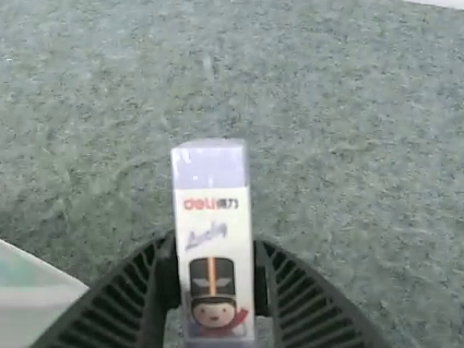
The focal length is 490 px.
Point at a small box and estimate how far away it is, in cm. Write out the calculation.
Pixel: (212, 252)
Edge pixels: (180, 277), (254, 272)
Apparent size = sqrt((254 - 180)^2 + (277 - 272)^2) = 74 px
Actual size: about 1.8 cm
Distance = focal length * actual size / apparent size = 490 * 1.8 / 74 = 11.9 cm
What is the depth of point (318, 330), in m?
0.095
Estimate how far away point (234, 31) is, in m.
0.403
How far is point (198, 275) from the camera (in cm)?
12.1
